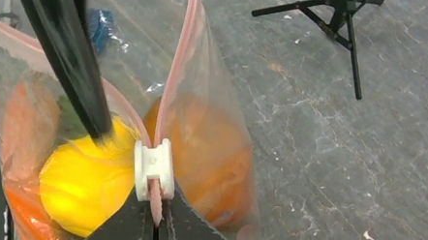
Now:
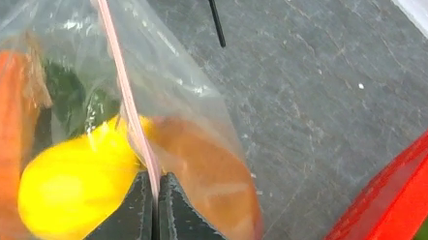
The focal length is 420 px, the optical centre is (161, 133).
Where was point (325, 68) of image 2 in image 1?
out of view
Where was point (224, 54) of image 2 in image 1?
[358, 107]
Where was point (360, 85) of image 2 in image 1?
out of view
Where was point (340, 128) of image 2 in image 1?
out of view
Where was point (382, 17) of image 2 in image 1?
out of view
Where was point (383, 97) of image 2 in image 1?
out of view
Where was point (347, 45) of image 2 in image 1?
out of view
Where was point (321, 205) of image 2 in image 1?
out of view
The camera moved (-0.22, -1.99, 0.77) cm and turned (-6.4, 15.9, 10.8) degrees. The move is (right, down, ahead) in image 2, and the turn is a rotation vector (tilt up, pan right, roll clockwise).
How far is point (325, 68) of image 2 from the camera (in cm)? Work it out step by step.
Same point in image 1: out of view, so can't triangulate
Estimated depth ≈ 53.8 cm
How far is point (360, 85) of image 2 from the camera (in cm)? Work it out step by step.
Same point in image 1: out of view, so can't triangulate
Estimated depth ≈ 53.3 cm
